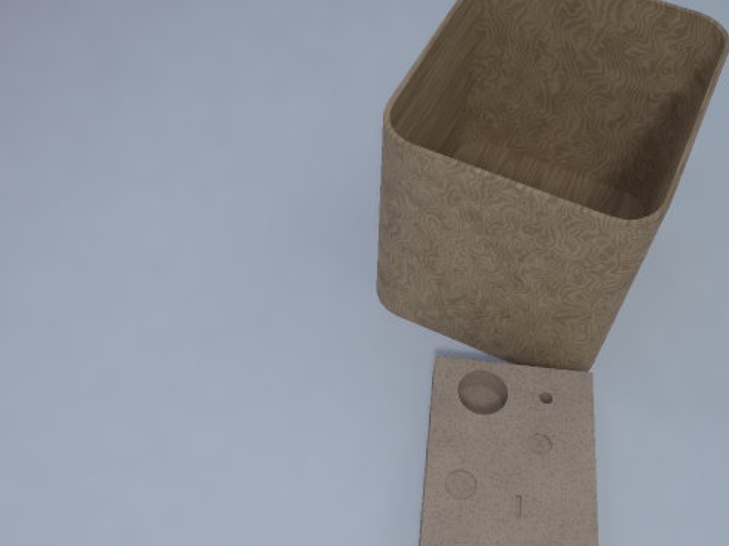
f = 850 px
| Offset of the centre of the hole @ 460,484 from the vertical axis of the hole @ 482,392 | 0.08m |
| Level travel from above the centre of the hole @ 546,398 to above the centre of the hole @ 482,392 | 0.05m |
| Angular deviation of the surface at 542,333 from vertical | 0 deg |
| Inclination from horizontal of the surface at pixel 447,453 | 0 deg |
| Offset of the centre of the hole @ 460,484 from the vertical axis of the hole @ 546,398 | 0.10m |
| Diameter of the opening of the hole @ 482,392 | 0.04m |
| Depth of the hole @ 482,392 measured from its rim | 0.03m |
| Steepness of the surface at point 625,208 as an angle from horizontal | 0 deg |
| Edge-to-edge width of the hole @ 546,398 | 0.01m |
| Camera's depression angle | 55 deg |
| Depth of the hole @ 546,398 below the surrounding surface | 0.01m |
